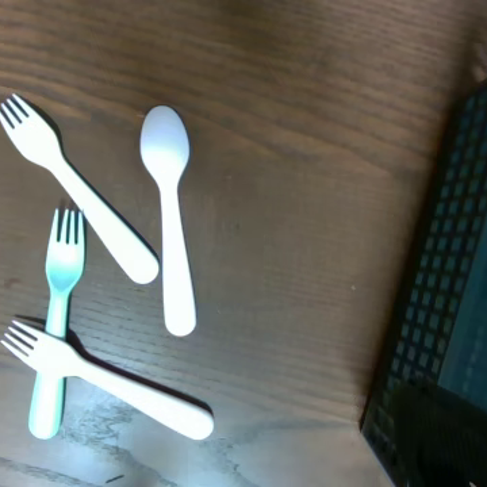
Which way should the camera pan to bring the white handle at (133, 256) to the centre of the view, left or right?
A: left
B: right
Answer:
A
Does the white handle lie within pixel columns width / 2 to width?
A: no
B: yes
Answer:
A
